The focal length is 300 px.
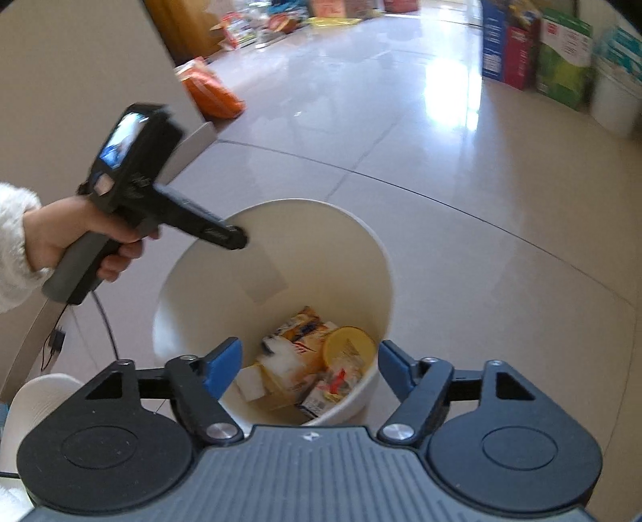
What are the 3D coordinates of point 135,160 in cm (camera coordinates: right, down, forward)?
(-12.0, -7.4, 16.7)

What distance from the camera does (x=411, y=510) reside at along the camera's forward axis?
3.5 centimetres

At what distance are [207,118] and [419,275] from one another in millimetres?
973

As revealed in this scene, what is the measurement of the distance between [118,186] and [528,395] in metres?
0.240

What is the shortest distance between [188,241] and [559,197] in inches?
36.52

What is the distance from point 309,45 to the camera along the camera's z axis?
4.429 feet

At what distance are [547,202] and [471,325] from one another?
39.5 centimetres

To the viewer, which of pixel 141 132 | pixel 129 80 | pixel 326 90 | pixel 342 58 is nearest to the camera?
pixel 141 132

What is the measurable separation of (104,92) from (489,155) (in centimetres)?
101.2

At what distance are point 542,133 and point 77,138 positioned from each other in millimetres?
1323

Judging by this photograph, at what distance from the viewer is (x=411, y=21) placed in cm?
143.7

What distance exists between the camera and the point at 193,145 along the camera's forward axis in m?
0.874

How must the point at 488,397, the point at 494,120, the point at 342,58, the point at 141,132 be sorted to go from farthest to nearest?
1. the point at 342,58
2. the point at 494,120
3. the point at 141,132
4. the point at 488,397

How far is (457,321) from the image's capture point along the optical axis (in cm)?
46.3

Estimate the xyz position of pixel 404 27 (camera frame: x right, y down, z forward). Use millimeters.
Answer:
(568, -1504, 1345)

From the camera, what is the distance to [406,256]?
548 mm

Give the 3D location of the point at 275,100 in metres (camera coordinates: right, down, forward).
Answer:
(-0.144, -0.640, 1.000)

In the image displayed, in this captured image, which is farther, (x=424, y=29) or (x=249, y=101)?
(x=424, y=29)

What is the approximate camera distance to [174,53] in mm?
1707

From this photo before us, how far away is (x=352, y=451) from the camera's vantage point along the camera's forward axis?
51 millimetres

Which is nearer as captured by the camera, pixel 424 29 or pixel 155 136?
pixel 155 136

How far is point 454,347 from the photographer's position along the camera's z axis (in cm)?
44.1
